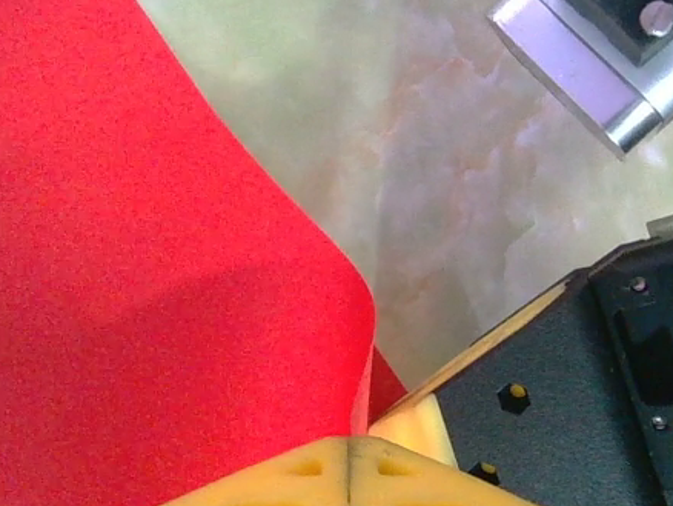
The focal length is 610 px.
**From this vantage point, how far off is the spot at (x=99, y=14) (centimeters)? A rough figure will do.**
14 cm.

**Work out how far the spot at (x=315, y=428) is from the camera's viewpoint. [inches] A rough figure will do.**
Depth: 6 in.

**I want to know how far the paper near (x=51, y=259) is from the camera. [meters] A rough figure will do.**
The paper near (x=51, y=259) sits about 0.13 m away.

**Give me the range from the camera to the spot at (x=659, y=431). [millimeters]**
Close to 108 mm.

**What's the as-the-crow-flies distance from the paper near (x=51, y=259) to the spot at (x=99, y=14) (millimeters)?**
It comes to 60 mm.

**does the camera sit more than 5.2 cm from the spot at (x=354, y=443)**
Yes.

